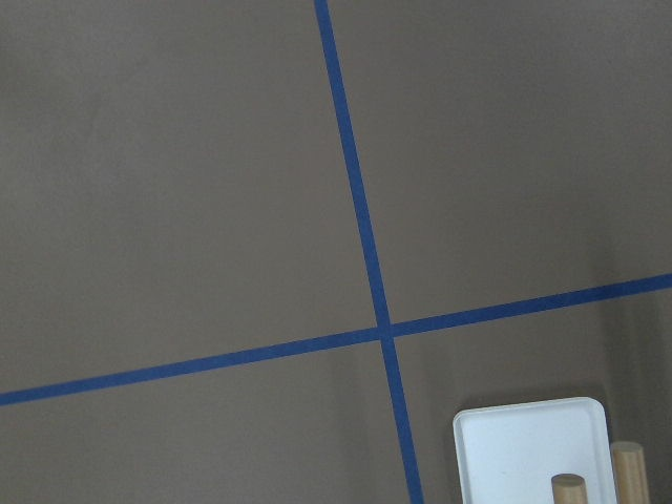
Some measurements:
> depth from camera for the point at (x=82, y=387)
(Unit: centimeters) Answer in JSON.
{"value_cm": 37.9}
> How far is the point at (x=362, y=366) from me, looking through this camera in centimeters? Answer in JSON.
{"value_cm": 36.4}
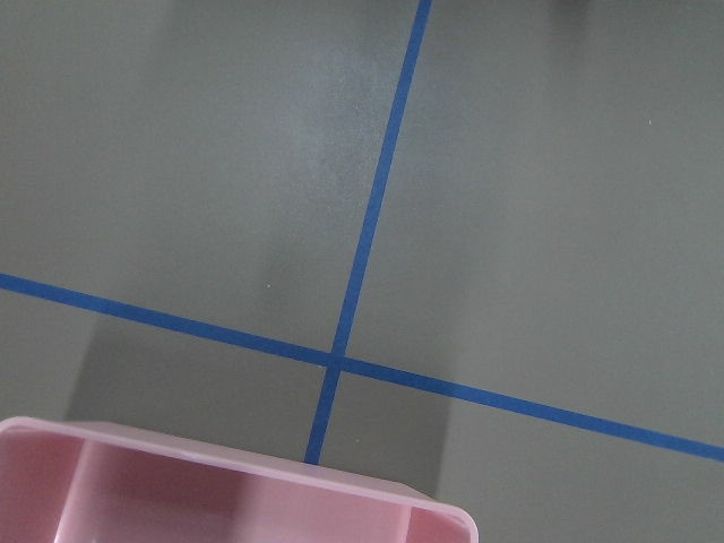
> depth from camera for the point at (x=459, y=28)
(Unit: centimeters) Answer in JSON.
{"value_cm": 44.2}
> How far is the point at (x=574, y=276) from me, looking through this camera in centimeters? Answer in JSON.
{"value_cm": 41.3}
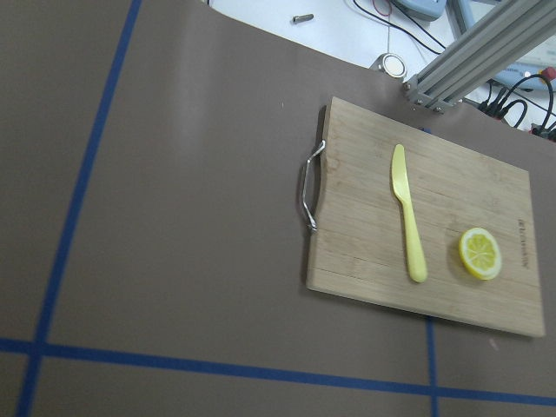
> depth from camera for the point at (x=516, y=354)
(Unit: centimeters) Answer in JSON.
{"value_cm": 50.8}
> How far is the point at (x=214, y=132) from me, looking through this camera in centimeters? Answer in JSON.
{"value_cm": 45.2}
